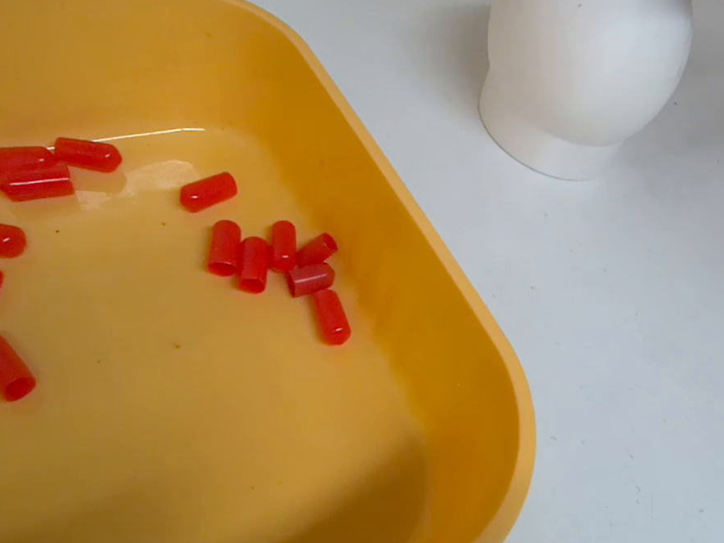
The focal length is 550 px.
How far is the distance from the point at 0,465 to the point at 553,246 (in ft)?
0.817

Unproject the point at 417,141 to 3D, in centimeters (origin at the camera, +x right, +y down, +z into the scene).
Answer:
(3.6, -7.2, 32.7)

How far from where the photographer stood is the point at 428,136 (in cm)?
33.1

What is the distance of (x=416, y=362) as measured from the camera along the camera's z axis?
0.701 ft

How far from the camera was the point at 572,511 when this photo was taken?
206 mm

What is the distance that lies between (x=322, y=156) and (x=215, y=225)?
0.054m

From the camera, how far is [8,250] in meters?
0.238

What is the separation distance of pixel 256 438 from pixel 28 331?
0.088 metres

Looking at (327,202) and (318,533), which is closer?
(318,533)

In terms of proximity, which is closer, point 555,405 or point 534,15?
point 555,405

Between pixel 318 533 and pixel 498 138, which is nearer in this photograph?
pixel 318 533

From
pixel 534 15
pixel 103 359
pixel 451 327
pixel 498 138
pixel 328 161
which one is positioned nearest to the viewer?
pixel 451 327

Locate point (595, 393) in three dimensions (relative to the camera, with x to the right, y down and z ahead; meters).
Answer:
(0.111, 0.054, 0.240)

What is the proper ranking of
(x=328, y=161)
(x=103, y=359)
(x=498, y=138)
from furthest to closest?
1. (x=498, y=138)
2. (x=328, y=161)
3. (x=103, y=359)

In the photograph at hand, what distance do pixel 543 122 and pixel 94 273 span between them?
232 millimetres

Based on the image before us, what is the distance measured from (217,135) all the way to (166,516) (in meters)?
0.169

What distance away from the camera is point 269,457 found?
20.5cm

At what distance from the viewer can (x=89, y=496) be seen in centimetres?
19.3

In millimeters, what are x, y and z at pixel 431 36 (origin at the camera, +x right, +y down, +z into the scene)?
(53, -158, 397)

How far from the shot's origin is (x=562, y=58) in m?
0.279

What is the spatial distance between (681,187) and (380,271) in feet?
0.820

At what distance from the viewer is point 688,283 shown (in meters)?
0.291

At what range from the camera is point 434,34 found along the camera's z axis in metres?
0.401
